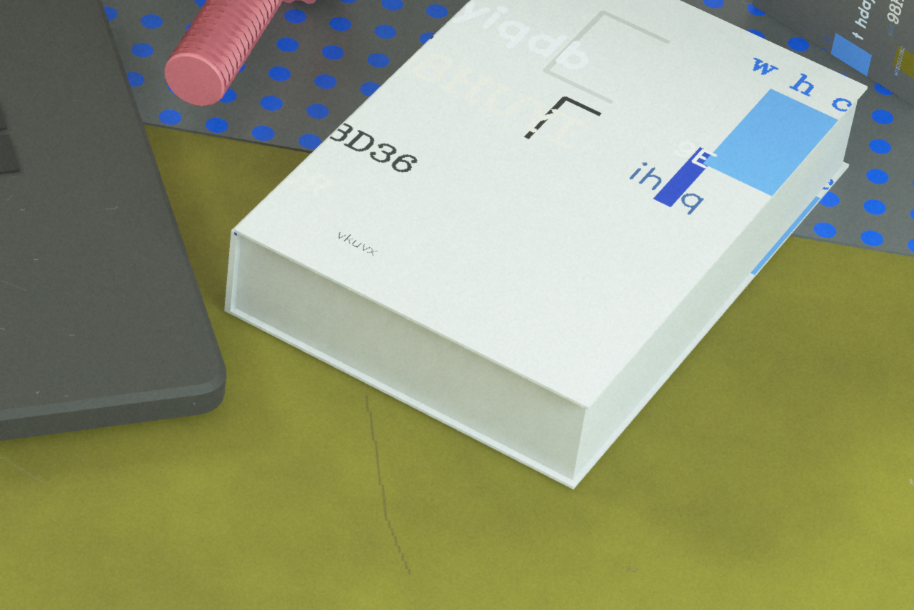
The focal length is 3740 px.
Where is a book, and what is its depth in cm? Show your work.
Location: (544, 215)
Opposite edges: (396, 71), (705, 334)
Span in the image = √((705 - 396)² + (334 - 71)²) = 406 px
Physical span ≈ 12.1 cm
Depth = focal length · physical span / span in the image = 3740 · 12.1 / 406 = 111.5 cm
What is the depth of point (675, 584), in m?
1.023
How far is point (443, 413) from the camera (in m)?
1.058
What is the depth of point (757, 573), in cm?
102.9
